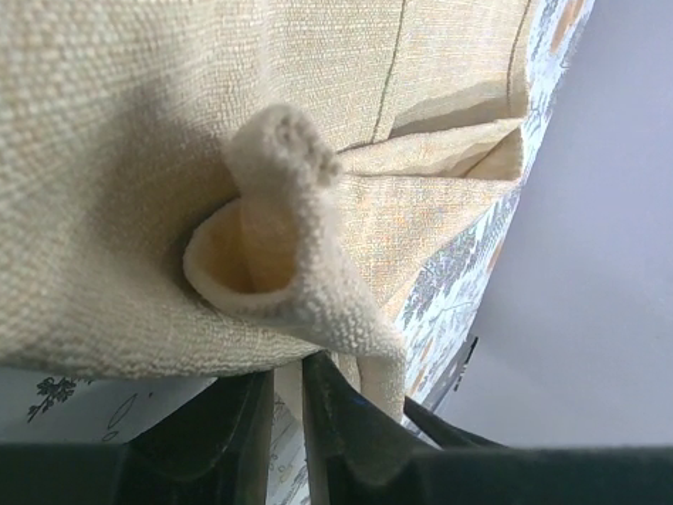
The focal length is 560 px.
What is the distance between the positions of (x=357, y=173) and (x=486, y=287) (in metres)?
0.529

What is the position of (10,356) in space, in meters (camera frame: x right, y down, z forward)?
(-0.047, 0.015, 0.075)

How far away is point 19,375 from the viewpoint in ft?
0.296

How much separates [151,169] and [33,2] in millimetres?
34

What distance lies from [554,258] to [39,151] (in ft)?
2.005

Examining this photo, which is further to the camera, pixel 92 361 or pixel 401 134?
pixel 401 134

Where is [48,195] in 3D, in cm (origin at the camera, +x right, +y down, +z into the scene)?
(-4.0, -0.8, 7.5)

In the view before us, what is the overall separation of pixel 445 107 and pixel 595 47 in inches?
14.56

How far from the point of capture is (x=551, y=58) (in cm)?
41.8

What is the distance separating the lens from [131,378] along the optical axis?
3.78 inches

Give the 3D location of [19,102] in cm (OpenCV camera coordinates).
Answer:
(-3.9, -1.8, 6.6)

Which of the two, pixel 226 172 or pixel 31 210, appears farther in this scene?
pixel 226 172

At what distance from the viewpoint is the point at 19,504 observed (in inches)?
1.14

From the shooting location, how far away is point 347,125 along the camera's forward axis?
0.166 metres

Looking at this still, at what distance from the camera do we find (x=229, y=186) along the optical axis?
0.113m

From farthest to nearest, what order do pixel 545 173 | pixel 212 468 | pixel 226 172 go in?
pixel 545 173
pixel 226 172
pixel 212 468

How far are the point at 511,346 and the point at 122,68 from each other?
672mm

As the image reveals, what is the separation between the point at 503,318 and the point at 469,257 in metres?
0.266

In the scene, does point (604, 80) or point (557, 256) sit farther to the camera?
point (557, 256)

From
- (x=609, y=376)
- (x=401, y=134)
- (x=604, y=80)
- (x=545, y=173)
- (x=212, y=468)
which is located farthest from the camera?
(x=609, y=376)

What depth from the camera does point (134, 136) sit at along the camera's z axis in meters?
0.087

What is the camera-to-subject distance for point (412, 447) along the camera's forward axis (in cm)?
7.5

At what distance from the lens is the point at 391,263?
0.196 meters
